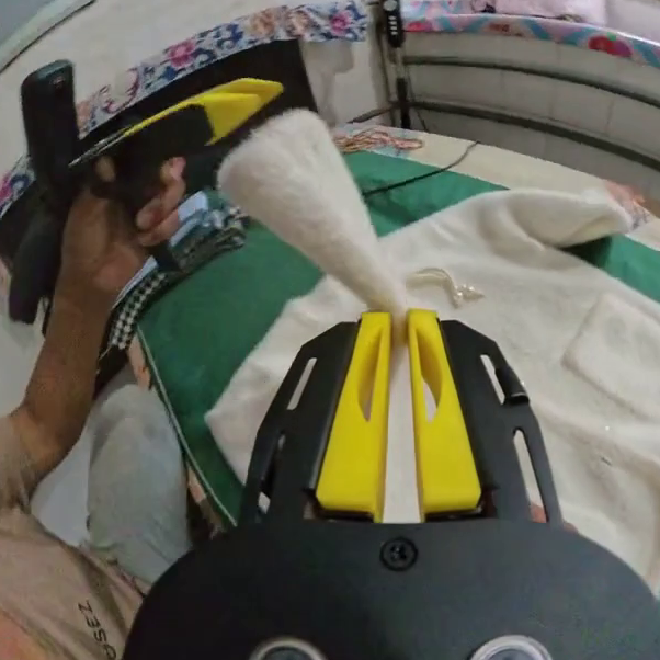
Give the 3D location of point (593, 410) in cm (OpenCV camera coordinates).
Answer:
(33.6, 11.2, 29.3)

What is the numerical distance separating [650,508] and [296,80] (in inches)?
70.00

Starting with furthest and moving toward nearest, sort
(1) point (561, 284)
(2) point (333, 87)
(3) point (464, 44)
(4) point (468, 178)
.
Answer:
(2) point (333, 87)
(3) point (464, 44)
(4) point (468, 178)
(1) point (561, 284)

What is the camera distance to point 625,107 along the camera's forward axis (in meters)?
0.61

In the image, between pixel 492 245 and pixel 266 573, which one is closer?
pixel 266 573

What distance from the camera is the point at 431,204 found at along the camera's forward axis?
0.65 meters

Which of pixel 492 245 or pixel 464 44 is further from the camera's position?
pixel 464 44

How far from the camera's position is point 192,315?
701 mm

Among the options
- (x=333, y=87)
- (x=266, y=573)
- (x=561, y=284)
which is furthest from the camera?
(x=333, y=87)

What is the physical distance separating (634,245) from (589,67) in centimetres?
95.8

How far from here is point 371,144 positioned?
38.26 inches

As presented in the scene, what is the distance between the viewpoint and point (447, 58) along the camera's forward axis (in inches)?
43.55

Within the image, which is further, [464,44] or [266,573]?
[464,44]

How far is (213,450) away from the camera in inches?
19.02

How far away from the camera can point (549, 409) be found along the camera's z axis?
320 mm

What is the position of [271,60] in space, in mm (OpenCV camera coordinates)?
(-334, -1151, 1050)

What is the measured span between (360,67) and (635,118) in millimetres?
1456

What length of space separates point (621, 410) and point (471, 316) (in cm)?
26.7

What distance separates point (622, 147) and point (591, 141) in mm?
143

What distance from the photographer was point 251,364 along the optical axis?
52.7cm

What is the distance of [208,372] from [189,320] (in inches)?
6.95

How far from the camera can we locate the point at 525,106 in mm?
991

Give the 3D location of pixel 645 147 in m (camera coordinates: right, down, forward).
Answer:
(1.201, -0.751, 0.640)
